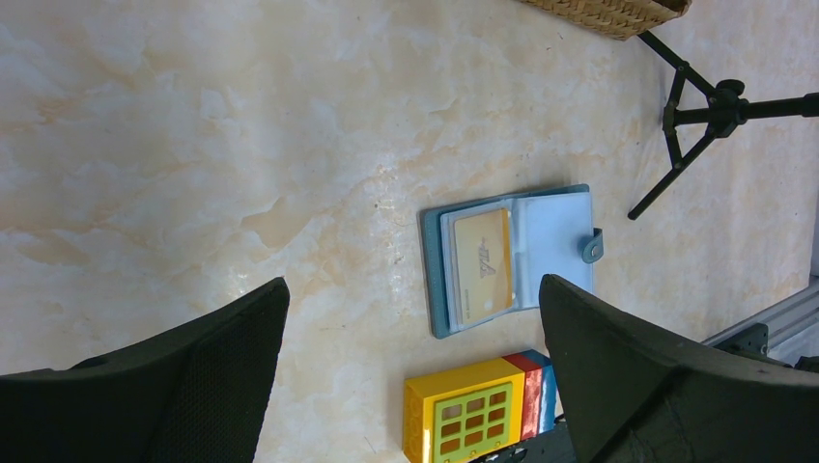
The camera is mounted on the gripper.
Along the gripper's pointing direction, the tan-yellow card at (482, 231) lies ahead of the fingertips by 13 centimetres.
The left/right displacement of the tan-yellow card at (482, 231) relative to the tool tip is 5 centimetres right.
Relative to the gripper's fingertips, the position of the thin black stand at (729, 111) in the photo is higher.
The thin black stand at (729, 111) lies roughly 37 centimetres from the fingertips.
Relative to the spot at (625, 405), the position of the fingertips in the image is higher.
